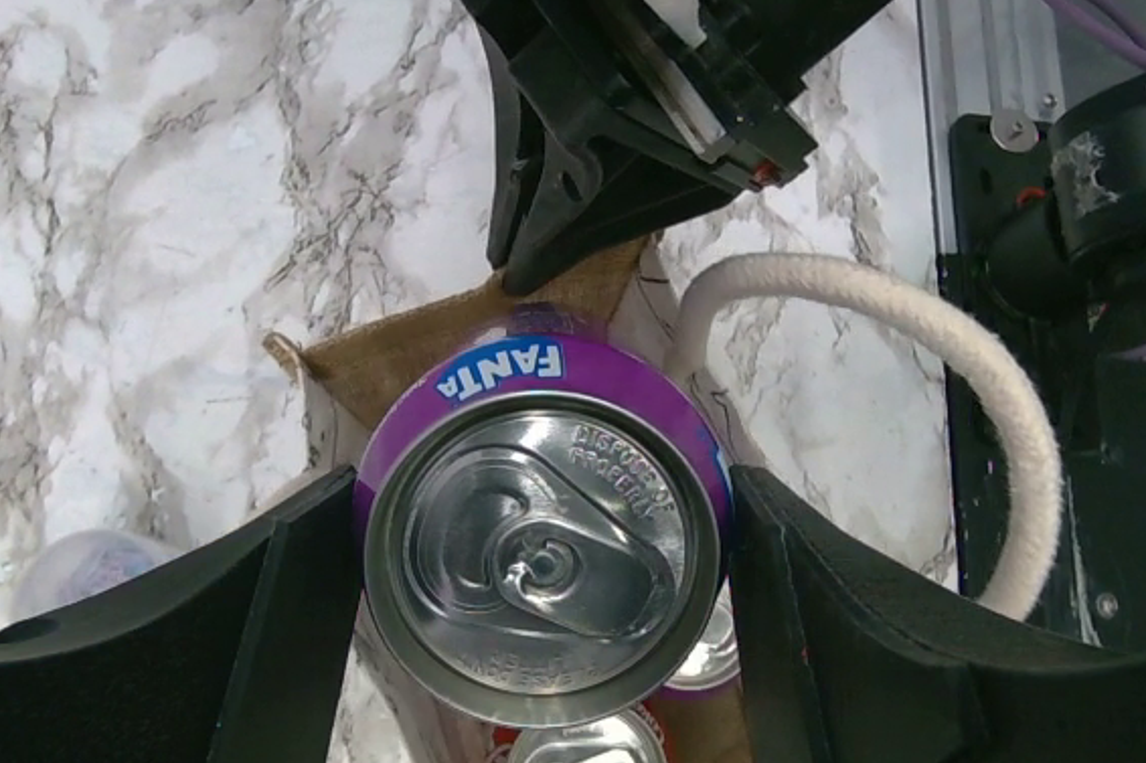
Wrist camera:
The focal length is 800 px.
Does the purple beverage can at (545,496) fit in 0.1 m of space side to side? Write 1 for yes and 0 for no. 1
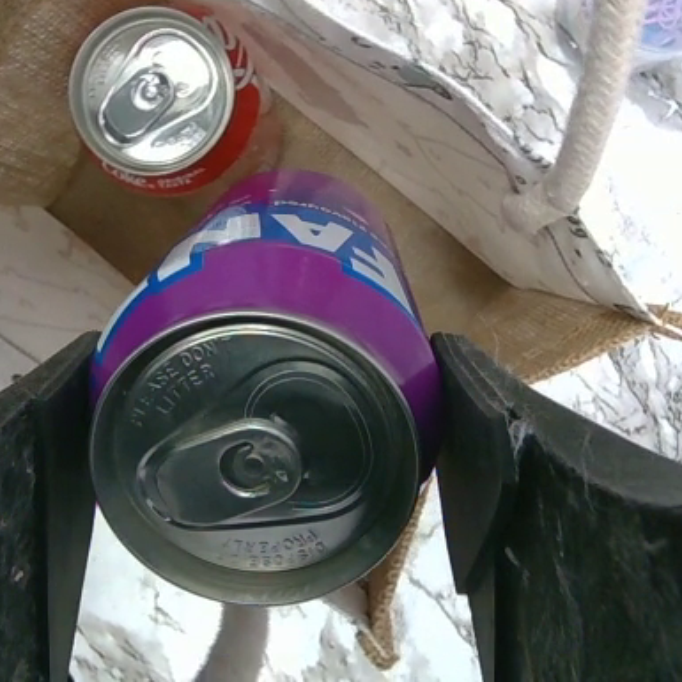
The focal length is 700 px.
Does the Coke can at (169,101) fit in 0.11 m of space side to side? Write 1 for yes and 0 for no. 1
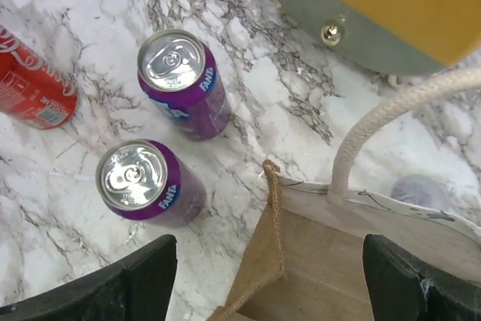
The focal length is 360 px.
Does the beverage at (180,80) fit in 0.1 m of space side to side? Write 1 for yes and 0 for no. 1
